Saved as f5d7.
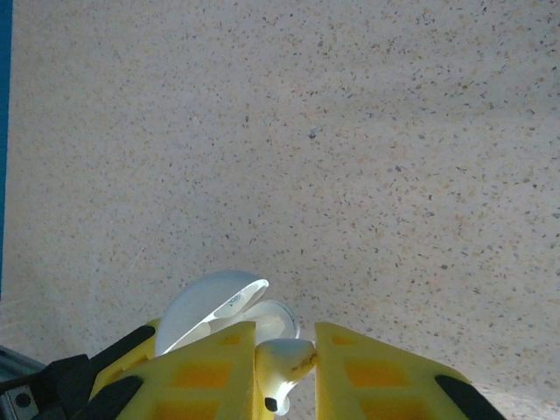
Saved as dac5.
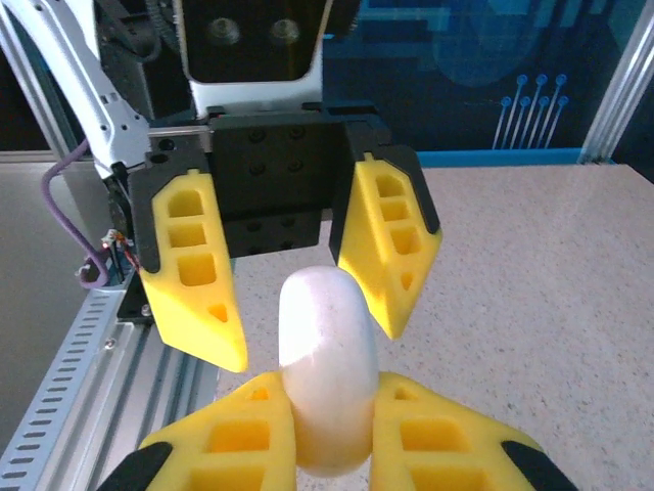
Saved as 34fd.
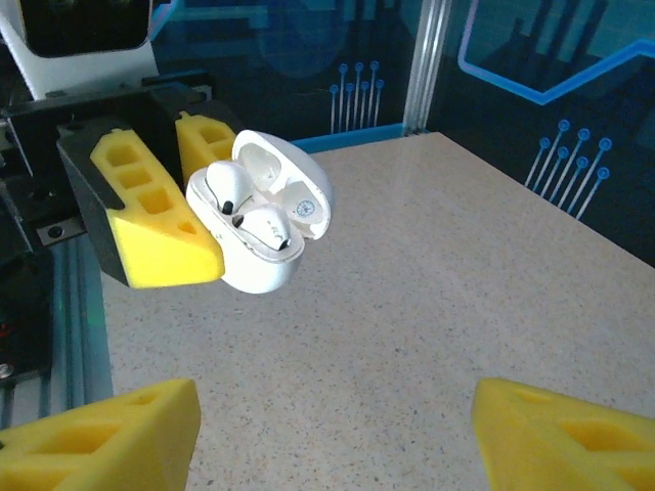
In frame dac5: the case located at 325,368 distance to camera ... 8 cm.
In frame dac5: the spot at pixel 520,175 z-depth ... 71 cm.
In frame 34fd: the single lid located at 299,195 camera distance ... 14 cm.
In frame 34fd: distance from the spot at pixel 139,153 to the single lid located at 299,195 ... 6 cm.
